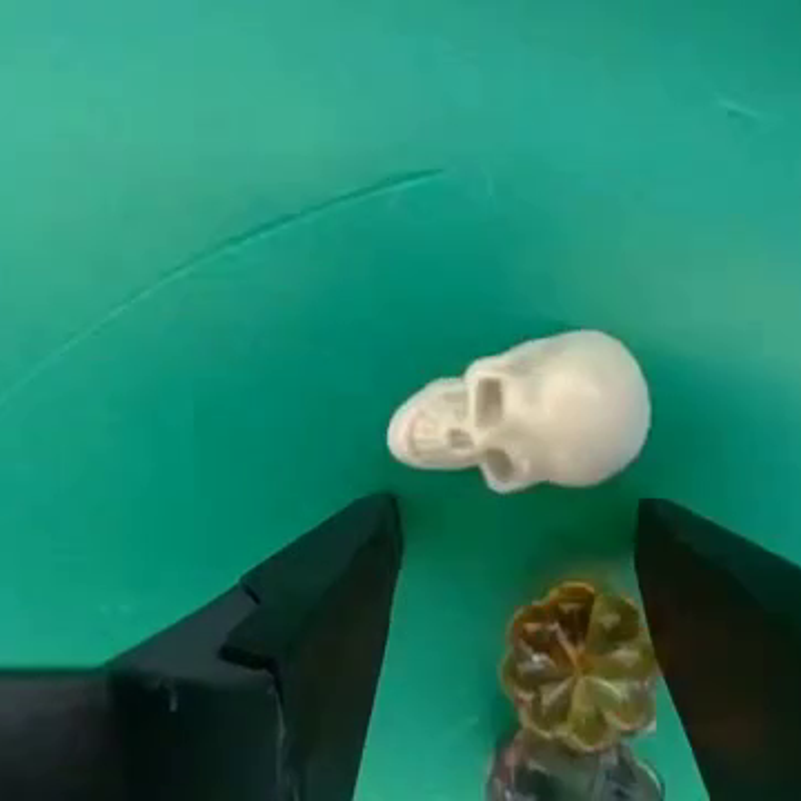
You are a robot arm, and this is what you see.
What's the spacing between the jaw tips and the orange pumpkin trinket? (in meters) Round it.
0.02 m.
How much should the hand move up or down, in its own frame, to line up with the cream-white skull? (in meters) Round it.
0.02 m up.
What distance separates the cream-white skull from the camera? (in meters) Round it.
0.10 m.
